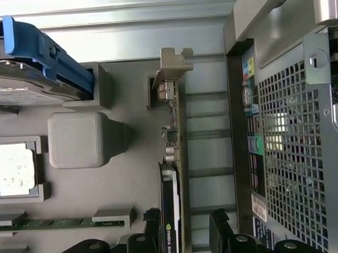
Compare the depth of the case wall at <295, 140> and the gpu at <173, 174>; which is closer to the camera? case wall
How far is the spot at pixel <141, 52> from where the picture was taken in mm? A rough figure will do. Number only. 283
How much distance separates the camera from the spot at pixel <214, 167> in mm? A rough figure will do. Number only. 281
